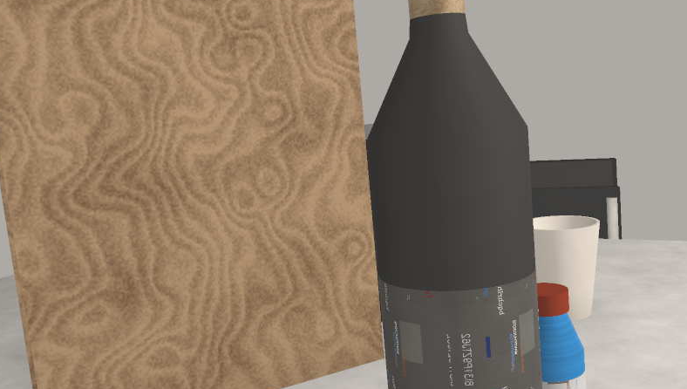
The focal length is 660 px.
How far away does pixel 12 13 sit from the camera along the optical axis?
19.18 inches

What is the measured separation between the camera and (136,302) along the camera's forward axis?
1.783 ft

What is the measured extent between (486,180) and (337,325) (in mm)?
344

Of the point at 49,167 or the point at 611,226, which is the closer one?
the point at 49,167

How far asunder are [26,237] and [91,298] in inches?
2.71

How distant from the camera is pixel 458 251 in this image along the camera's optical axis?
32.8cm

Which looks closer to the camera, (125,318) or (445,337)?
(445,337)

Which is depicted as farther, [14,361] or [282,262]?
[14,361]

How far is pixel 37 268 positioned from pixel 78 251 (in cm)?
3.2

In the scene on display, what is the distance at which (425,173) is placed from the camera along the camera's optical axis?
1.073ft

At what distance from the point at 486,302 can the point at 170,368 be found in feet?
1.084

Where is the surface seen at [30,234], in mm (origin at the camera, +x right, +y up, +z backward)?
(-239, -30, -503)

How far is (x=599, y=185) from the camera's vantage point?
6.323 ft

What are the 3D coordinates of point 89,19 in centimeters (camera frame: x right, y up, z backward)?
(-19.8, 13.6, -51.2)

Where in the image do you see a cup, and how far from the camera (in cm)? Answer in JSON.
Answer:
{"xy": [567, 257], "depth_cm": 70.1}

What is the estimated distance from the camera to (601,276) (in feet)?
2.867

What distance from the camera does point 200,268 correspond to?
0.566 meters

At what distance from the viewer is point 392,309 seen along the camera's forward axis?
1.166 feet
